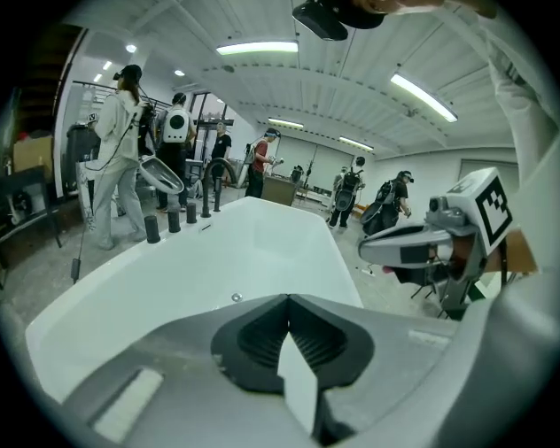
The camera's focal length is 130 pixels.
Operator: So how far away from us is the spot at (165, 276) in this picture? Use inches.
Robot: Roughly 14.4 inches
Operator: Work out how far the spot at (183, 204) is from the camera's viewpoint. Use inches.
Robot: Roughly 75.5 inches
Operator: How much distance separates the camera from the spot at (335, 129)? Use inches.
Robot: Roughly 128.4 inches
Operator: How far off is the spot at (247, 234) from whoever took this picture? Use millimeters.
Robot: Roughly 1135 millimeters
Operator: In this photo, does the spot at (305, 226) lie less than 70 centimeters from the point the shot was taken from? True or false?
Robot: False
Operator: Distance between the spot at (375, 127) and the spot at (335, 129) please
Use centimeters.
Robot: Roughly 113.1 centimeters
